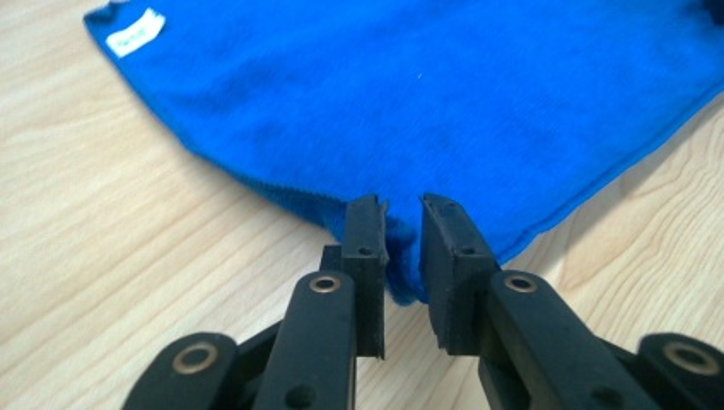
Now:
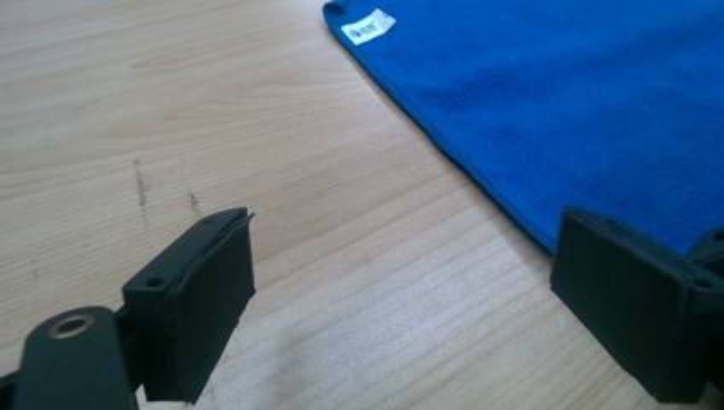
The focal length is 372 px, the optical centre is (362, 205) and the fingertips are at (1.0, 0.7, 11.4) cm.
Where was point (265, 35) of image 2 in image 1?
[29, 67]
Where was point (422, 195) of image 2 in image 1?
[192, 222]
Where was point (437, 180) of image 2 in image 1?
[210, 200]
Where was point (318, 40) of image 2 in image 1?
[91, 62]
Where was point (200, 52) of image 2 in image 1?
out of view
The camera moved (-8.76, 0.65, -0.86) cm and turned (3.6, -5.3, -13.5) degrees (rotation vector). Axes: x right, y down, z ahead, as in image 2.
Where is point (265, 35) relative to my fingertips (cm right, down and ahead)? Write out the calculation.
In image 1: (29, 67)
Lens distortion: small
With the camera's turn undone = (29, 67) rotated by (-3.6, 5.3, 13.5) degrees = (127, 38)
Parallax in x = 127 − 265 = -138 px
Pixels from centre = 127 − 362 = -235 px
Depth = (focal length × move right − pixels from centre × move ahead) ÷ parallax = (372 × (-8.76) − (-235) × (-0.86)) ÷ (-138) = (-3258.72 − 202.1) ÷ (-138) = -3460.82 ÷ (-138) = 25.1 cm
Right of the camera = (x − centre x) × depth ÷ focal length = (265 − 362) × 25.1 ÷ 372 = -6.5 cm
Down from the camera = (y − centre y) × depth ÷ focal length = (35 − 205) × 25.1 ÷ 372 = -11.5 cm
Offset = (right, down, depth) − fingertips = (-6.5, -11.5, 25.1) − (1.0, 0.7, 11.4) = (-7.5, -12.2, 13.7) cm
Between the fingers? no
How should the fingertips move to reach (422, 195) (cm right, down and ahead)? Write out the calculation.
In image 1: (192, 222)
Lens distortion: small
With the camera's turn undone = (192, 222) rotated by (-3.6, 5.3, 13.5) degrees = (230, 209)
Parallax in x = 230 − 422 = -192 px
Pixels from centre = 230 − 362 = -132 px
Depth = (focal length × move right − pixels from centre × move ahead) ÷ parallax = (372 × (-8.76) − (-132) × (-0.86)) ÷ (-192) = (-3258.72 − 113.52) ÷ (-192) = -3372.24 ÷ (-192) = 17.6 cm
Right of the camera = (x − centre x) × depth ÷ focal length = (422 − 362) × 17.6 ÷ 372 = 2.8 cm
Down from the camera = (y − centre y) × depth ÷ focal length = (195 − 205) × 17.6 ÷ 372 = -0.5 cm
Offset = (right, down, depth) − fingertips = (2.8, -0.5, 17.6) − (1.0, 0.7, 11.4) = (1.8, -1.2, 6.2) cm
Between the fingers? no
